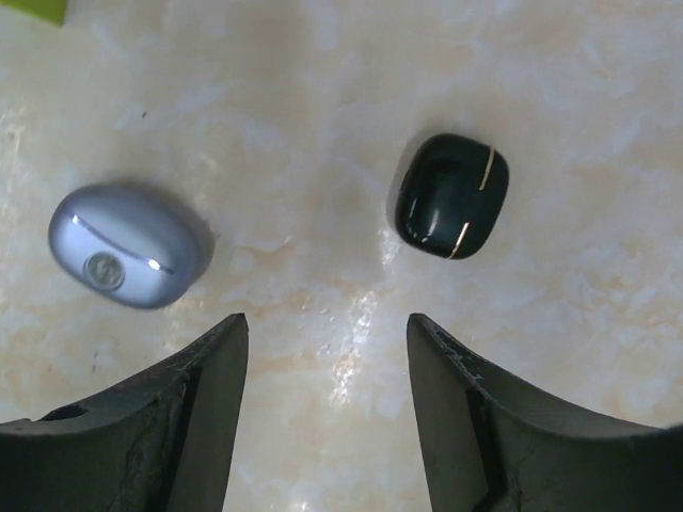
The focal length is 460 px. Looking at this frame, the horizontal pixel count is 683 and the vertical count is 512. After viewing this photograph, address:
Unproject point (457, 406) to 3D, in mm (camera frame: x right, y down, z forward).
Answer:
(22, 29, 89)

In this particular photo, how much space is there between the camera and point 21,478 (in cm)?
4.6

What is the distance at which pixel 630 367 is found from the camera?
24.6cm

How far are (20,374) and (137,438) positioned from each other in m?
0.214

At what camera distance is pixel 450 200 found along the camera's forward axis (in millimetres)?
198

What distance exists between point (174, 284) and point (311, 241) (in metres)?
0.065

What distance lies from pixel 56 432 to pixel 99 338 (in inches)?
7.73

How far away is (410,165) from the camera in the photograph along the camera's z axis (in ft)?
0.675

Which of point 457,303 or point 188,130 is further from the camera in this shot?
point 457,303

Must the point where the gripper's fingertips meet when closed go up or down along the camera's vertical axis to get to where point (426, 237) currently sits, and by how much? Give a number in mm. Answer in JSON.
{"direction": "up", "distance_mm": 30}

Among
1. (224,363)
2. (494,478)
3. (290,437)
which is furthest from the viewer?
(290,437)

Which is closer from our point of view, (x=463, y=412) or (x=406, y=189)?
(x=463, y=412)

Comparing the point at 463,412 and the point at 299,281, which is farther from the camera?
the point at 299,281

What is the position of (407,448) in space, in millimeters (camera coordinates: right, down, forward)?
(36, 105, 249)

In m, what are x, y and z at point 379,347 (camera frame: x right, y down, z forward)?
(0.019, 0.047, 0.236)

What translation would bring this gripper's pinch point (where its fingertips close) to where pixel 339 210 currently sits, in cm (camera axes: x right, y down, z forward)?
(0.4, -4.3, 7.2)

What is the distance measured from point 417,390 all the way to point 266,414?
0.437ft

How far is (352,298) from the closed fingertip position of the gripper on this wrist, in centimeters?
8.2

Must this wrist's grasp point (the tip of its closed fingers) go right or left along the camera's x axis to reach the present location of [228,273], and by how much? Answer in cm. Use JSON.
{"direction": "left", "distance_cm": 5.0}

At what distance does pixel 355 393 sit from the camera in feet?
0.790

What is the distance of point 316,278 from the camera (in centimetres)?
22.7

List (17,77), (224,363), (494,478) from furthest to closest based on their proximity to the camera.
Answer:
(17,77) → (224,363) → (494,478)

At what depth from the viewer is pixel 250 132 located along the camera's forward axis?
211 mm

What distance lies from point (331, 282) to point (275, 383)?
0.061m

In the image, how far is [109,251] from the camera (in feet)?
0.627

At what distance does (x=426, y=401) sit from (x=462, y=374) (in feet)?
0.088

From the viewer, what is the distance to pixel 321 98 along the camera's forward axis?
0.209 meters
